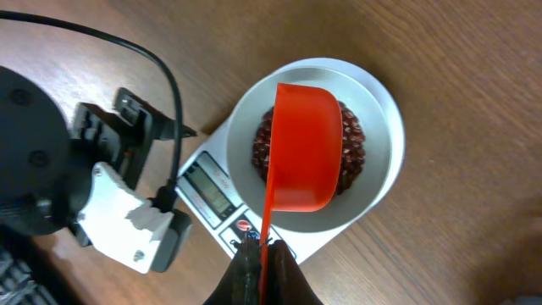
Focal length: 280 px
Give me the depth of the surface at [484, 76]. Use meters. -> The surface at [484, 76] sits about 0.243 m away.
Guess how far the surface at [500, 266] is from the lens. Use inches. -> The surface at [500, 266] sits about 9.7 in away.
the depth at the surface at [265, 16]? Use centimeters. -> 28.5 cm or so.
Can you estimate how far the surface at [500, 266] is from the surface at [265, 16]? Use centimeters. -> Estimated: 32.7 cm.
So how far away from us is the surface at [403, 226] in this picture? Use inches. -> Close to 10.4 in.
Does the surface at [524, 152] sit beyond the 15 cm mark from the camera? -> Yes.
